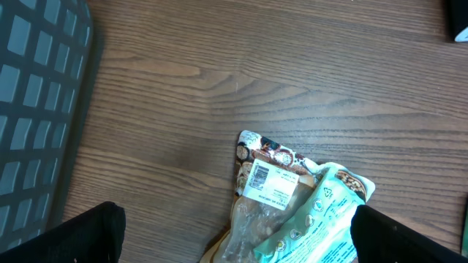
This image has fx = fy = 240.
What's the forward offset of the teal packet at pixel (312, 239) from the fingertips along the tool axis? Roughly is fine.
Answer:
Approximately 8 centimeters.
Relative to my gripper, is the teal packet at pixel (312, 239) on the left or the right?
Answer:
Right, as far as I can tell.
In the gripper's own coordinates, how far up or down is the teal packet at pixel (312, 239) from its approach axis? Roughly is fine.
Answer:
Shift 12 centimeters down to line up.
